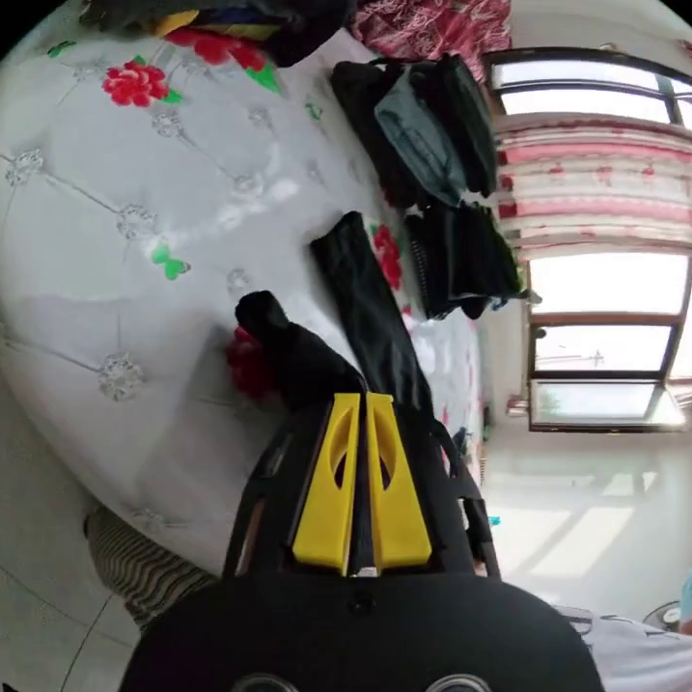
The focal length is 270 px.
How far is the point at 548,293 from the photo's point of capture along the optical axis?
186.9 centimetres

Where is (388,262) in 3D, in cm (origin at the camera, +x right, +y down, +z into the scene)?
(9.1, -18.7, 58.7)

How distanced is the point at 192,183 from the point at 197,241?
64mm

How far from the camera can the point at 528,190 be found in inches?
54.26

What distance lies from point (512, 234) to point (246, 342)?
1.975 m

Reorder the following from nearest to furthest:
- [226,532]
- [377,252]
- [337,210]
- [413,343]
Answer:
[226,532]
[337,210]
[377,252]
[413,343]

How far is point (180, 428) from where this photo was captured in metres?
0.202

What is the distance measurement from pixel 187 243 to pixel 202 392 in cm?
13.7

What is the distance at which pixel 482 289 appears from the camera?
2.078 feet

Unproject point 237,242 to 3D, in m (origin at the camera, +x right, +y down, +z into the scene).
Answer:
(-0.116, -0.113, 0.273)

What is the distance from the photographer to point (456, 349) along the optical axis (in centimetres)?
117.8

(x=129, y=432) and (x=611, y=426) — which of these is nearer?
(x=129, y=432)

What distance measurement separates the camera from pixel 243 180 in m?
0.278

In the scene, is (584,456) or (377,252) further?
(584,456)

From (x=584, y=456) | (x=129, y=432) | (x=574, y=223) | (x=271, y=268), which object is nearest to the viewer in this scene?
(x=129, y=432)

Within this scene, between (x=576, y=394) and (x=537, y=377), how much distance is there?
0.432 m

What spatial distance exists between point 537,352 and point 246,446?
2595mm

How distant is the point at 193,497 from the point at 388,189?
0.699 metres

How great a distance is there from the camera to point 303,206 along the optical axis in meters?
0.363

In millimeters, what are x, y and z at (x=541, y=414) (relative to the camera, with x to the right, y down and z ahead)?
(1763, 560, 1983)

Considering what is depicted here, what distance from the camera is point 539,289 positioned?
6.258ft

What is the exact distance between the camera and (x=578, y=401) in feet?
6.012

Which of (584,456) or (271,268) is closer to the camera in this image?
(271,268)
